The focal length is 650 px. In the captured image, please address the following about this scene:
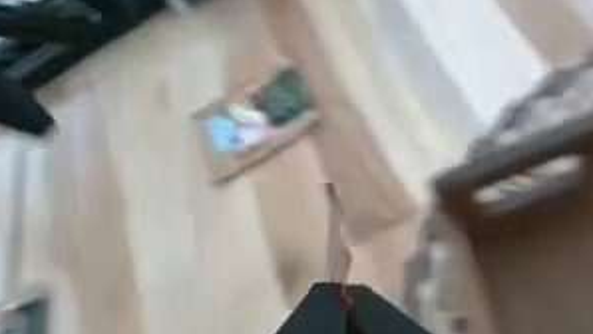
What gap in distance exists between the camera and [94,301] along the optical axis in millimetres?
390

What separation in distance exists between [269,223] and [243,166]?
47 mm

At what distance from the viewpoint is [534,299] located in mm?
269

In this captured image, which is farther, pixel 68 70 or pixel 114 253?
pixel 68 70

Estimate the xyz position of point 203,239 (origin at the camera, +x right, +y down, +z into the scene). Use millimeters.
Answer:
(-55, 43, 380)

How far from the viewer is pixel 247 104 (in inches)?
16.58

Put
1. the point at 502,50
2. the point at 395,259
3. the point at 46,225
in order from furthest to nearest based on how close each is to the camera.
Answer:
the point at 46,225 > the point at 502,50 > the point at 395,259

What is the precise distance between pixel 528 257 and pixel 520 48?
131 millimetres

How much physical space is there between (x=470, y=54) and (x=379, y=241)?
122 mm

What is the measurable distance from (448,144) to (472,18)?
0.087 meters

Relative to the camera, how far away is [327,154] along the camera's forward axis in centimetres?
37.4

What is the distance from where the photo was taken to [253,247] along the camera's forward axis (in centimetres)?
36.1

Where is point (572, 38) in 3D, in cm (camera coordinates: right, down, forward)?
(14.4, -6.7, 34.4)

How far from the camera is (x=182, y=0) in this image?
51.0 cm

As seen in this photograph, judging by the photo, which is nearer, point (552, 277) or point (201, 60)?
point (552, 277)

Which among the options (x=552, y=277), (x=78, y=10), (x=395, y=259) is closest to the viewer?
(x=552, y=277)

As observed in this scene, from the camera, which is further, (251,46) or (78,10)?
(78,10)

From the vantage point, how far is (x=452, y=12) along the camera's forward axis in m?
0.391

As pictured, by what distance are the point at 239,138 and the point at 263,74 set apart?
0.176 ft

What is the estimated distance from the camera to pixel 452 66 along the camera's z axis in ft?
1.208

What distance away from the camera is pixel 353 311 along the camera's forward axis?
3.72 inches

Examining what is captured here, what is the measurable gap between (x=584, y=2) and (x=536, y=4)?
0.081 feet

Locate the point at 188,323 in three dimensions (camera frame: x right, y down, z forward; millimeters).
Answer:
(-60, 86, 352)
